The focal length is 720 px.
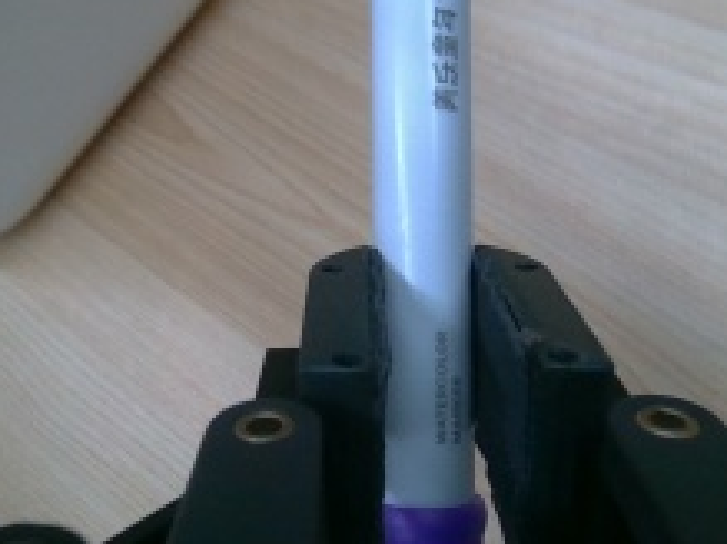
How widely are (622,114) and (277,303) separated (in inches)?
4.03

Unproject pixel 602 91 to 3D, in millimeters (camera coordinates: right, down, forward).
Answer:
(62, -47, 187)

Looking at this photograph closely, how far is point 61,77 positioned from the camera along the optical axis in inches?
7.32

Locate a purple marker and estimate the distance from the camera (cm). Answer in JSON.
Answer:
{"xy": [419, 170], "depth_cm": 9.7}

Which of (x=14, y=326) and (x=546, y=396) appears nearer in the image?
(x=546, y=396)

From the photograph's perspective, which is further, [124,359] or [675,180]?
[124,359]

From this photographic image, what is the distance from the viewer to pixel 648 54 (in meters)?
0.186

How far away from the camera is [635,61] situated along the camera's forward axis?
187mm

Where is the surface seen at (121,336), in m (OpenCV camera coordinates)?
(-0.068, 0.018, 0.202)

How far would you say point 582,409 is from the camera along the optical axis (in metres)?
0.075

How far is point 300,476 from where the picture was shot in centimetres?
6.4

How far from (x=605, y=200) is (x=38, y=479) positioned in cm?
16.8

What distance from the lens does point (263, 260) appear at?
0.197 meters

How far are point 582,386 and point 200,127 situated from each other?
164 mm

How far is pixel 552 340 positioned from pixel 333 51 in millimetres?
151

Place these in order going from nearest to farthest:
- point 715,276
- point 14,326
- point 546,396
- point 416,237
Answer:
1. point 546,396
2. point 416,237
3. point 715,276
4. point 14,326

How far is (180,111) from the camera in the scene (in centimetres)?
21.6

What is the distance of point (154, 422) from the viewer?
7.59 inches
